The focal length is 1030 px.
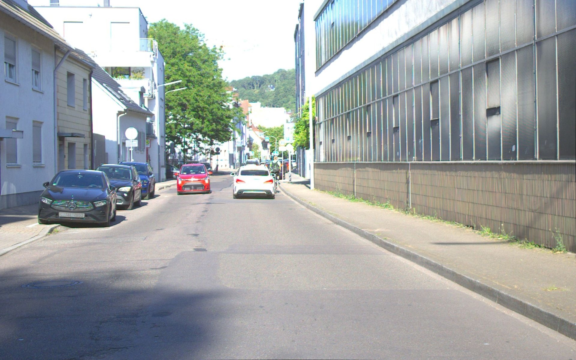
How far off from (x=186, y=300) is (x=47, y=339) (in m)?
2.44

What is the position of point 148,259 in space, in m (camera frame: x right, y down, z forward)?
(-2.26, 1.36, 16.93)

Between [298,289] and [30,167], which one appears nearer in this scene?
[298,289]

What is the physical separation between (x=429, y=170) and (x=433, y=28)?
136 inches

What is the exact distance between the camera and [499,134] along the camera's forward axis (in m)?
19.5

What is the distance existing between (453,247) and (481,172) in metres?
2.91

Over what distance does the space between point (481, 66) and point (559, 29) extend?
14.9 feet

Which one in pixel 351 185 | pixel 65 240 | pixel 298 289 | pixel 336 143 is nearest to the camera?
pixel 298 289

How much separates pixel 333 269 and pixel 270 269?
0.94 meters

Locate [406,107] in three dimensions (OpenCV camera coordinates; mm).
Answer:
(3374, -1903, 28681)

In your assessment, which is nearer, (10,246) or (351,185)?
(10,246)

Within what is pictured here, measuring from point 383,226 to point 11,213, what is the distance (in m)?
12.9

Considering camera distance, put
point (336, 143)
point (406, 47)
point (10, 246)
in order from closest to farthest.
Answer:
point (10, 246)
point (406, 47)
point (336, 143)

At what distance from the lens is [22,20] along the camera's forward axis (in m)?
34.2

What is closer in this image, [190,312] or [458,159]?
[190,312]

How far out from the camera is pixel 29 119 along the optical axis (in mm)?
35023

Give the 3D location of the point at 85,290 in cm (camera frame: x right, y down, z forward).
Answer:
(-249, 141, 1274)

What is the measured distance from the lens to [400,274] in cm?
1470

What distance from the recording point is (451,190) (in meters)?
22.9

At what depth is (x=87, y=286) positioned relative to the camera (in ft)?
43.5

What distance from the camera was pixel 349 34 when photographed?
136 feet

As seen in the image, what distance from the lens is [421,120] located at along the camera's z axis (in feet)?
87.3

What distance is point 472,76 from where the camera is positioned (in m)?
21.4
